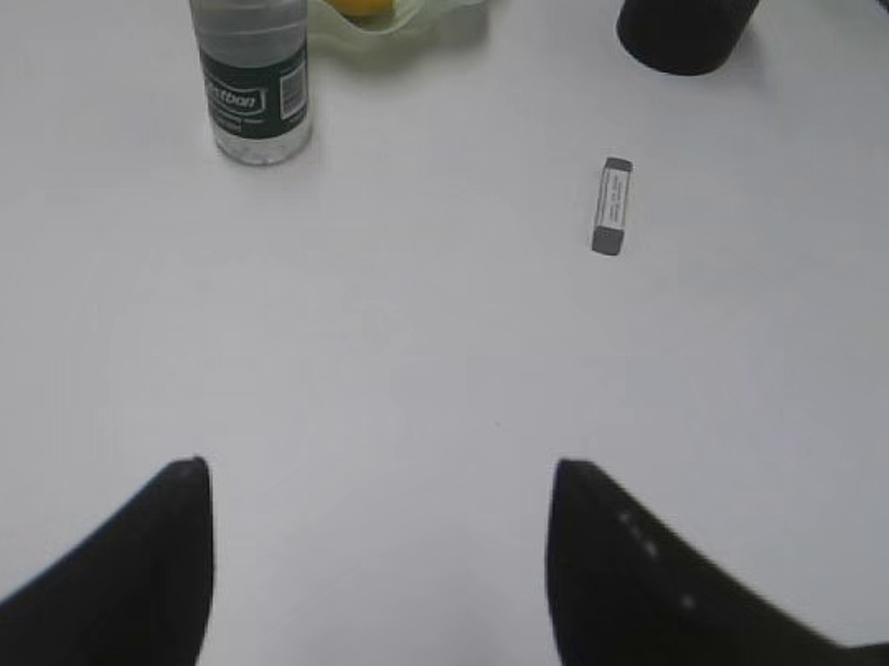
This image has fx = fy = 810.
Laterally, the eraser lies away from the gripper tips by one hundred thirty-three millimetres right.
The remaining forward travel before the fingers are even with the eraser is three hundred thirty-nine millimetres.
